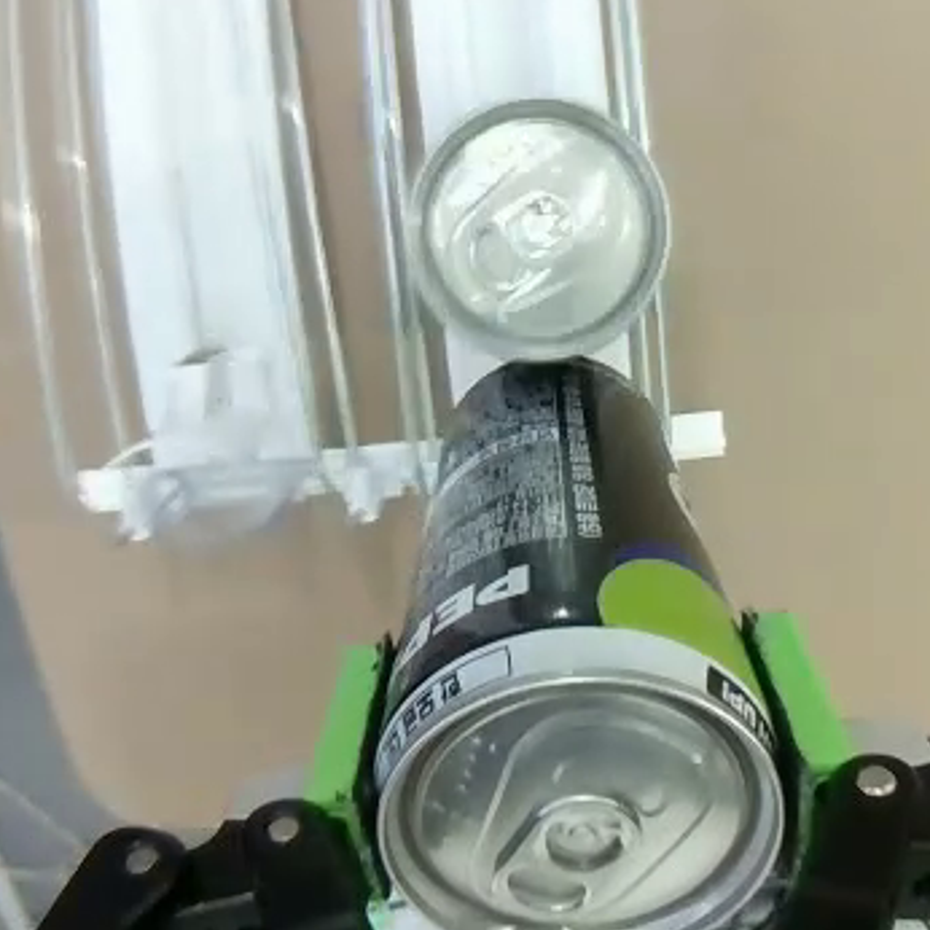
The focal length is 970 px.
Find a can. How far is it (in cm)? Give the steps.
Position in the image: (538, 205)
Endpoints: (538, 100), (538, 358)
Apparent size = 358 - 100 = 258 px
Physical size ≈ 5.5 cm
Distance from the camera = focal length × physical size / apparent size = 970 × 5.5 / 258 = 20.7 cm
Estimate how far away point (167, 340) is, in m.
0.34
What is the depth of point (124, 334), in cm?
34.4
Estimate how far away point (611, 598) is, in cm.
13.1
